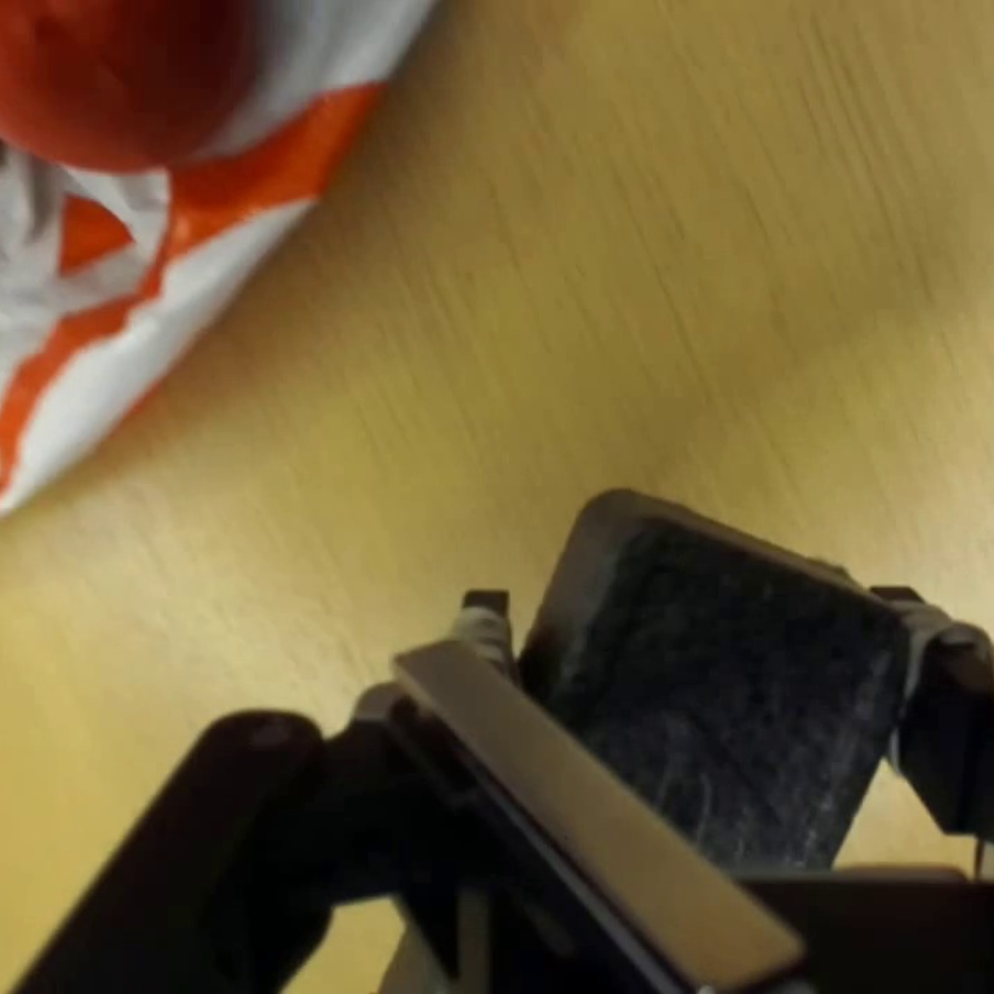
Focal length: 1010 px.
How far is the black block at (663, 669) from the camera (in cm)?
14.1
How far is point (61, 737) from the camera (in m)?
0.354
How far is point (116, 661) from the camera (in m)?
0.340
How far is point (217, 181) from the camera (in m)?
0.256
